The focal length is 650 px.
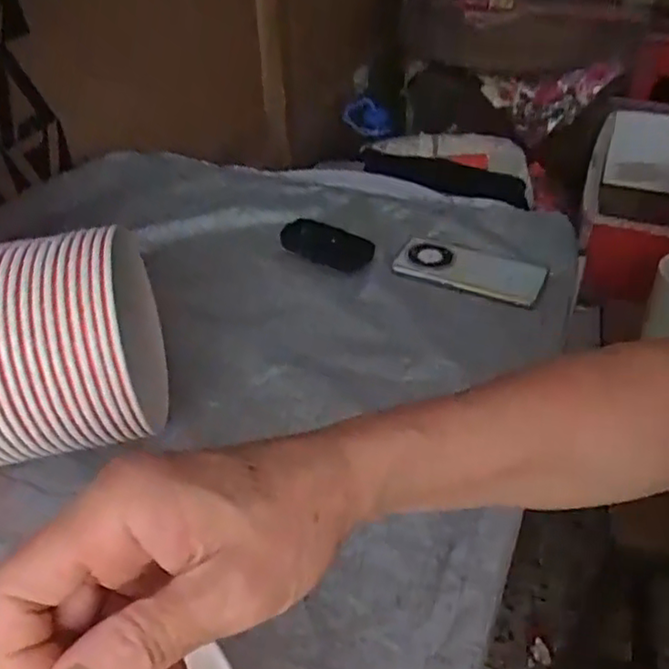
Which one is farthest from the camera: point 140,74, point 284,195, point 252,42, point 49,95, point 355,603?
point 49,95

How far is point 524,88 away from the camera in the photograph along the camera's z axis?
4.565ft

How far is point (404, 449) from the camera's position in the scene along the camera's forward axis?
25.2cm

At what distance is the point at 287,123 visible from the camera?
124.0cm

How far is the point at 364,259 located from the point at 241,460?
522 millimetres

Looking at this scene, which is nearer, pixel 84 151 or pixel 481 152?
pixel 481 152

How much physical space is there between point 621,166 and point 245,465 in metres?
1.739

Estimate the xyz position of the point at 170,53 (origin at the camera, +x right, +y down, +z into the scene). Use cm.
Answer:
(-30.1, -51.7, 119.9)

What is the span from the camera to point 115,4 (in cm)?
112.2

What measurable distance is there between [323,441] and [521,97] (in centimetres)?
133.7

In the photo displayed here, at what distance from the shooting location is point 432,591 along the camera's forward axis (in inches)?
17.50

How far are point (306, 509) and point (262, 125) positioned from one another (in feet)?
3.772

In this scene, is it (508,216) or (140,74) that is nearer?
(508,216)

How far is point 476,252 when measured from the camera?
76.1 centimetres

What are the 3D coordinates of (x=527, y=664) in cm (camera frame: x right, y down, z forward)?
(29.9, 51.2, 101.1)

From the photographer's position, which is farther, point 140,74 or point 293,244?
point 140,74

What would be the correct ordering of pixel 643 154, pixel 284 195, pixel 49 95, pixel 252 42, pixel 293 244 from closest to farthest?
pixel 293 244, pixel 284 195, pixel 252 42, pixel 49 95, pixel 643 154

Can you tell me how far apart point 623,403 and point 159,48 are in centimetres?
114.1

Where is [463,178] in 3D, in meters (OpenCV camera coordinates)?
(0.235, -0.285, 1.190)

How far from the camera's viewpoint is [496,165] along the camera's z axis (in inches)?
47.50

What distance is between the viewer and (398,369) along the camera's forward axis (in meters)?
0.598

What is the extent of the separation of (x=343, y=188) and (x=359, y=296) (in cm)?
27.0

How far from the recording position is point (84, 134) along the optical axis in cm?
147.9
